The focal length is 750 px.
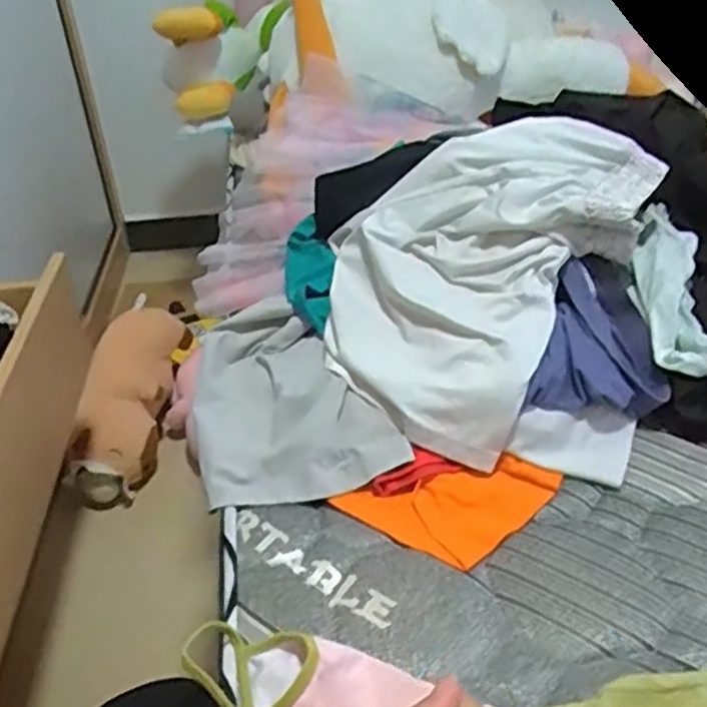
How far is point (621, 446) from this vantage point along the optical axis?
2.161 ft

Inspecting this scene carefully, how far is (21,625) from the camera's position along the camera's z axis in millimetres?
1166

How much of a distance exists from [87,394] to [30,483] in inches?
20.19

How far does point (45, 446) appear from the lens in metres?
0.959

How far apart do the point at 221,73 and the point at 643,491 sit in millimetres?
1271

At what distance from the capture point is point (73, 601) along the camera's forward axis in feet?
3.946

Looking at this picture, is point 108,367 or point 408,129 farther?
point 108,367

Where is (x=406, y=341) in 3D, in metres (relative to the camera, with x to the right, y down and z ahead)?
(0.049, -0.011, 0.697)

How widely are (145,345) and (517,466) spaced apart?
1004 mm

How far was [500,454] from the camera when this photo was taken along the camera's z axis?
63.6 cm

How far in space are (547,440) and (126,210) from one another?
1.799 m

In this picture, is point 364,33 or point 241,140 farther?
point 241,140

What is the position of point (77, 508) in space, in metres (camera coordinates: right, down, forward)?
(-0.492, 0.276, 1.337)

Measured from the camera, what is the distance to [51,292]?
100.7 cm

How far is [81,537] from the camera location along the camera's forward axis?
129.1 cm

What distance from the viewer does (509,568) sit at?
56.8 cm

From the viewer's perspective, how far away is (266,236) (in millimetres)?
1035

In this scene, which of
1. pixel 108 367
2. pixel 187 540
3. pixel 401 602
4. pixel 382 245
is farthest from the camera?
pixel 108 367

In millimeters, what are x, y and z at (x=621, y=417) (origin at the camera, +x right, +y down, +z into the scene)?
(243, 58, 680)

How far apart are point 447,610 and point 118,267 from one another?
1.744 meters

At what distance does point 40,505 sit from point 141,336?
608 mm

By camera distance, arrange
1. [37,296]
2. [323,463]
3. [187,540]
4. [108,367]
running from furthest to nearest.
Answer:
1. [108,367]
2. [187,540]
3. [37,296]
4. [323,463]

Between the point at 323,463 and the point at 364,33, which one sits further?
the point at 364,33
